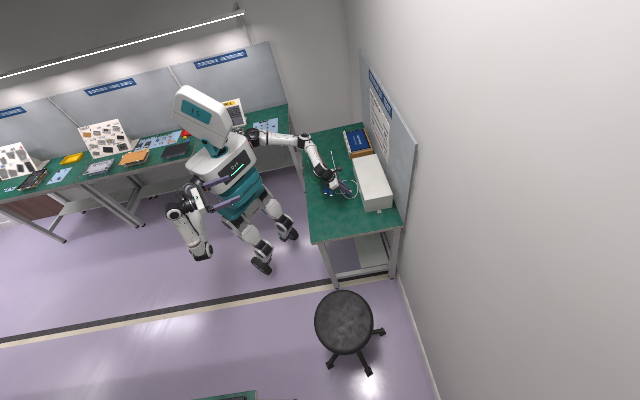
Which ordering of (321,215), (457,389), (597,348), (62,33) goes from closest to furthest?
(597,348)
(457,389)
(321,215)
(62,33)

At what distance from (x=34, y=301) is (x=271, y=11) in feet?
11.734

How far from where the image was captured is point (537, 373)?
1.752ft

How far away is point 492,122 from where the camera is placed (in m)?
0.514

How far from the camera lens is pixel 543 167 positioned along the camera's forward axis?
1.355ft

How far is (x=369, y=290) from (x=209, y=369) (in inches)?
52.09

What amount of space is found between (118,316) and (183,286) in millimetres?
601

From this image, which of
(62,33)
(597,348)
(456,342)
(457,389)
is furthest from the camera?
(62,33)

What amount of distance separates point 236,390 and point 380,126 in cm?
198.8

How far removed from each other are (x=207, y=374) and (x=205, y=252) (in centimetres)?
118.9

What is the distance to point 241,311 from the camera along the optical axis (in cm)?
203.6

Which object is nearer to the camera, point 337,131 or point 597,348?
point 597,348

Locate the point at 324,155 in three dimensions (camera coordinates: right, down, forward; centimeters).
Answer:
(3.4, -33.5, 185.3)

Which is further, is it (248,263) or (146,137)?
(146,137)

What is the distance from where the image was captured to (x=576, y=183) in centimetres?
36.2

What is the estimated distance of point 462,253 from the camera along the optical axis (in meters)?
0.770

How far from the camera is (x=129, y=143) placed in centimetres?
240.7

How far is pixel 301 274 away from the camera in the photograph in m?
2.144

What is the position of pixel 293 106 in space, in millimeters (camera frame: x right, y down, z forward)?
(-269, -950, 2502)

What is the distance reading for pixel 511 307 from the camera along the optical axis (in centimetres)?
57.8

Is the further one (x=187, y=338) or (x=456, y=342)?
(x=187, y=338)

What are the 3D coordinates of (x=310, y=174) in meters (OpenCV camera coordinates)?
(-0.068, -0.181, 1.751)

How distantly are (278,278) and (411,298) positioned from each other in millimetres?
1106
